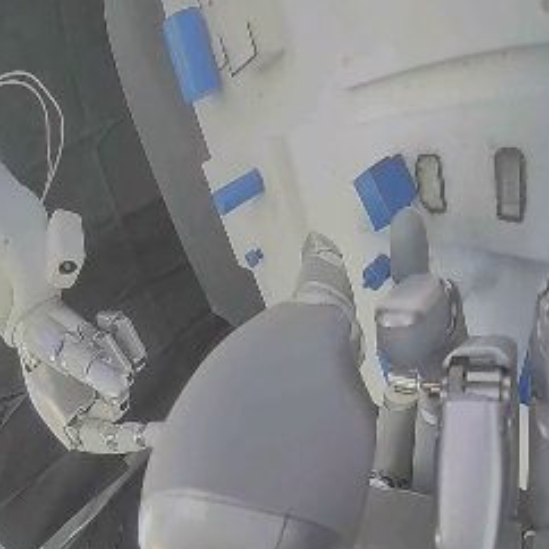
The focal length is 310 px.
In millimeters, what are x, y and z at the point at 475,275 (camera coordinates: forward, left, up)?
(128, -96, 1)

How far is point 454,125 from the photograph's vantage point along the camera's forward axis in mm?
103

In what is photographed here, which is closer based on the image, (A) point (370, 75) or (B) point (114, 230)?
(A) point (370, 75)

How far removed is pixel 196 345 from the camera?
1372 millimetres

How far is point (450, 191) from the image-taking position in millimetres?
116

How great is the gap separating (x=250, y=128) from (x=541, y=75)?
0.204 m

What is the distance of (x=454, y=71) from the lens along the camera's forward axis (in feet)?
0.317

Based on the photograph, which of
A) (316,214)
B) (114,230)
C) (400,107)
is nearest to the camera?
(400,107)

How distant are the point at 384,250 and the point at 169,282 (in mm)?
1147

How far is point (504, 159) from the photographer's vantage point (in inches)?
3.50

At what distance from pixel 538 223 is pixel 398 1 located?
3.50 inches

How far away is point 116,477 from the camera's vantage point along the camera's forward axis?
106.0cm

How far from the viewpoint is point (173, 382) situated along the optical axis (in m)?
1.293

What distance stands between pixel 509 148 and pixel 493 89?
0.062 feet

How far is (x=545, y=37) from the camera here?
0.197ft

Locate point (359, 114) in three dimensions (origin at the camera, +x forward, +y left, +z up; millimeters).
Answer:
(145, -40, 65)

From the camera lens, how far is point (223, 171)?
30.0 centimetres

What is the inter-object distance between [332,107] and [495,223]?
0.099 m

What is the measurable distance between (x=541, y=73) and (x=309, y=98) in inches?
4.91

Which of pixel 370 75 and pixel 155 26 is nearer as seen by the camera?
pixel 370 75

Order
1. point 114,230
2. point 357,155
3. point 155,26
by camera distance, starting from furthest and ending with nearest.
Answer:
point 114,230, point 155,26, point 357,155

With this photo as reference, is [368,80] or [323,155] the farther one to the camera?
[323,155]

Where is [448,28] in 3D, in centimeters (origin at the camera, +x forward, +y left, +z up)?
(8.7, -5.7, 7.4)
